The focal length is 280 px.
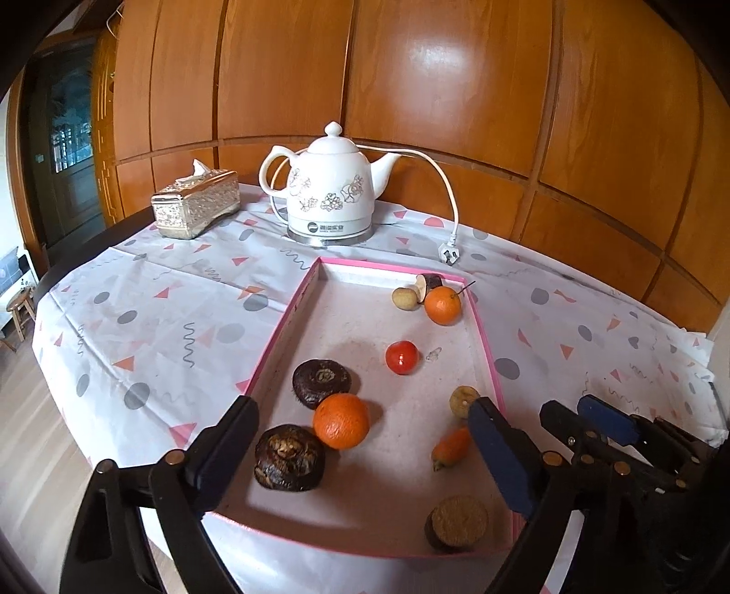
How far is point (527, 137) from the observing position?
0.36 m

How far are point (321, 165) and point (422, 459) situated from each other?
0.39 metres

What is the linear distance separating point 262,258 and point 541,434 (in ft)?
1.32

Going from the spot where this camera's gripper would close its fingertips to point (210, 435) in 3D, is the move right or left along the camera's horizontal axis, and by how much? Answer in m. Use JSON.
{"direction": "left", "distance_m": 0.051}

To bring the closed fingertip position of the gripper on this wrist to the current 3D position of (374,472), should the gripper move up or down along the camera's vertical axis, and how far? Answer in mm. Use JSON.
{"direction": "down", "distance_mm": 69}

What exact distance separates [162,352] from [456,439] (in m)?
0.28

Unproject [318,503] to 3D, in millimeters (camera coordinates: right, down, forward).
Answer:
(-28, 117, 149)

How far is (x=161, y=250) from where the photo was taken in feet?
1.32

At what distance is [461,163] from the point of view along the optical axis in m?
0.44

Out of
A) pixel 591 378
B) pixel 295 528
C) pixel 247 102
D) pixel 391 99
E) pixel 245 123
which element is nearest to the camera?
pixel 295 528

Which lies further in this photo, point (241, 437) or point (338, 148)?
point (338, 148)

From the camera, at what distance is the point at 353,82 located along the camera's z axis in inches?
15.81

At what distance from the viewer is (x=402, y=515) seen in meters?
0.15

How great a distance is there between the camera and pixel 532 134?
0.35m

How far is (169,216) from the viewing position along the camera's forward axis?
1.353ft

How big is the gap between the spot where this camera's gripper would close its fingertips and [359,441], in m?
0.06

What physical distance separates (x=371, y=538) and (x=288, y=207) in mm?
446

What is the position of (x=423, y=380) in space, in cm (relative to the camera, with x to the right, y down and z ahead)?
(5.3, 5.4, 23.7)

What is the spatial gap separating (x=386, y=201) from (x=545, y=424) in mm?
499

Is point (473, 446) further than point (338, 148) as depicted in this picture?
No

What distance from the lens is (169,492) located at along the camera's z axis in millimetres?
52

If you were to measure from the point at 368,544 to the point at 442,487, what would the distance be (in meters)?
0.07

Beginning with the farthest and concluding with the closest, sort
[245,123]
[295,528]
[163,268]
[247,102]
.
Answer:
[245,123] > [247,102] > [163,268] > [295,528]

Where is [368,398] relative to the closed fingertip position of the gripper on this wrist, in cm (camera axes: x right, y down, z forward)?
(0.5, 2.9, 8.8)

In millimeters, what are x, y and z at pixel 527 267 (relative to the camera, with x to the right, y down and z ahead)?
(298, -91, 439)

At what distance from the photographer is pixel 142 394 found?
18.8 centimetres

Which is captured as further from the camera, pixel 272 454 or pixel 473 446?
pixel 473 446
